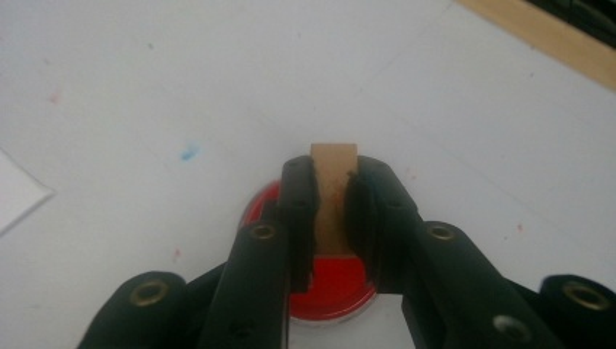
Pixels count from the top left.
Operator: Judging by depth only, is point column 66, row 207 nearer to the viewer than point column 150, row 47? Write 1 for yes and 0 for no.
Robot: 1
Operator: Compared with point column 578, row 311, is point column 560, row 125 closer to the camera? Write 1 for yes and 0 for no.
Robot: 0
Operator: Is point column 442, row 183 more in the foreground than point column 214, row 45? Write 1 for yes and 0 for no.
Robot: 1
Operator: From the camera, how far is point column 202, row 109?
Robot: 206 mm
